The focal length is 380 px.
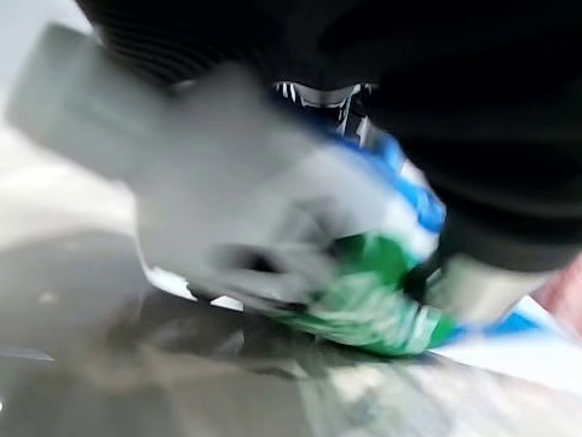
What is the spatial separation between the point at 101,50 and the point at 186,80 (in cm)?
1.8

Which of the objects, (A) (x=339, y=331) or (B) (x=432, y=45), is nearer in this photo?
(B) (x=432, y=45)

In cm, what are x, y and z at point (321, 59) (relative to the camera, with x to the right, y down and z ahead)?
(0.5, -2.6, 6.5)

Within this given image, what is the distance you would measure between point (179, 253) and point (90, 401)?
0.154 ft

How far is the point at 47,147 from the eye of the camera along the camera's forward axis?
0.320ft

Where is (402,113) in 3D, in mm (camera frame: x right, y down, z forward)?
(18, -17, 63)

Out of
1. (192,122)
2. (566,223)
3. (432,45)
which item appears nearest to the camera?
(432,45)

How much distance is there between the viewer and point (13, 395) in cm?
9.9

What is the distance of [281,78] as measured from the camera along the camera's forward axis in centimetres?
7.8

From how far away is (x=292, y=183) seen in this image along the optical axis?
105mm

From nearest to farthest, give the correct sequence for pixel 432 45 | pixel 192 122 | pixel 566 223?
pixel 432 45 → pixel 566 223 → pixel 192 122

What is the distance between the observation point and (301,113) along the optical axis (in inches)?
3.96

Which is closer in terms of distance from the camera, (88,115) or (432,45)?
(432,45)

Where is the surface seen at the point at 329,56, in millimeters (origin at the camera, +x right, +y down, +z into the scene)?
(6, -26, 62)

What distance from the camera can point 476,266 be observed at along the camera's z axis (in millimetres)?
106

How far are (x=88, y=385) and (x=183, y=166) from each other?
6.9 cm

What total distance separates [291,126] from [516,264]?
6.7cm

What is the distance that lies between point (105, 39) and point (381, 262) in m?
0.097

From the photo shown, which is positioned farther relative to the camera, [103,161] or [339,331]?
[339,331]

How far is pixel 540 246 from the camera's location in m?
0.081

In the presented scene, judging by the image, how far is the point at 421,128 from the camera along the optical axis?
0.062 metres

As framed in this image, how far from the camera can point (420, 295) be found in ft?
0.455
